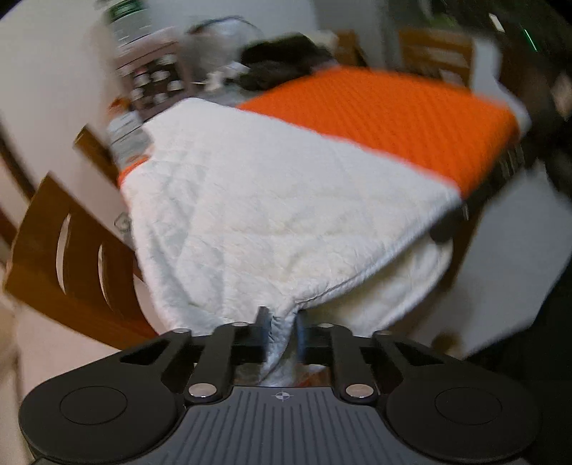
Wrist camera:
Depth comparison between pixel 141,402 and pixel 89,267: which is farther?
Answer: pixel 89,267
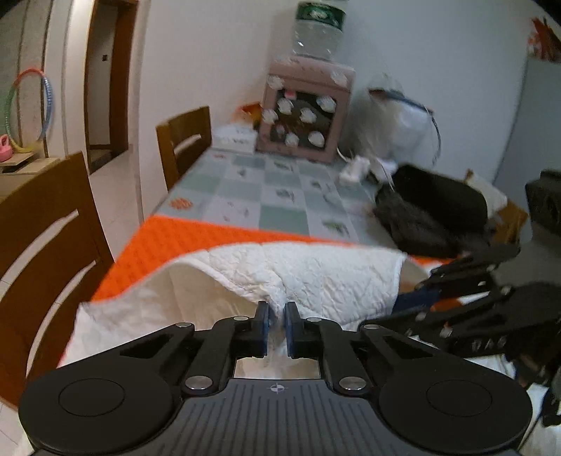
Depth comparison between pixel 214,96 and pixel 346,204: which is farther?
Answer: pixel 214,96
